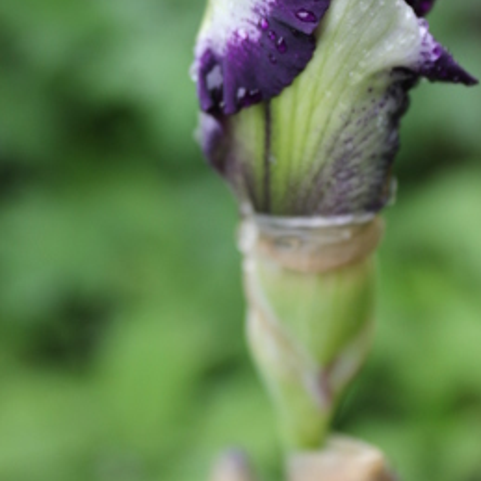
Q1. Give me the depth of the iris flower bud. Measure in millimeters.
A1. 231 millimetres

Q2. What's the range from the camera to the green sheath at stem, in millimeters?
A2. 263 millimetres

Q3. Any idea how far the iris flower bud @ [316, 43] is from the green sheath at stem @ [309, 314], in millimeters?
A3. 54 millimetres

Q4. What is the Euclidean distance between point [283, 268] and point [377, 4], in millimeters?
A4. 52 millimetres

Q5. So how far away from us is point [318, 223] in this picture, in millimeters?
A5. 251 millimetres

Q6. Guess how far point [377, 4] is from the lens. Measure in millimeters.
A6. 230 millimetres

